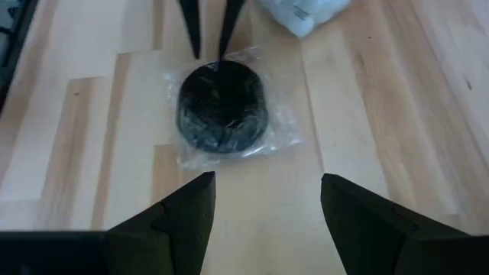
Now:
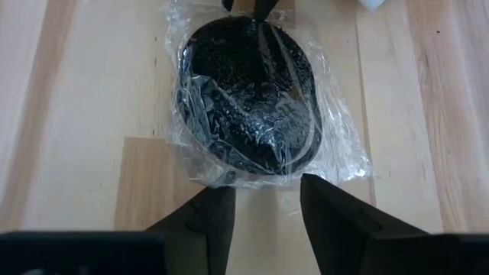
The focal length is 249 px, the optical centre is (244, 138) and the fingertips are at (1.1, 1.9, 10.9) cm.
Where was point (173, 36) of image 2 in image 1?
[170, 89]
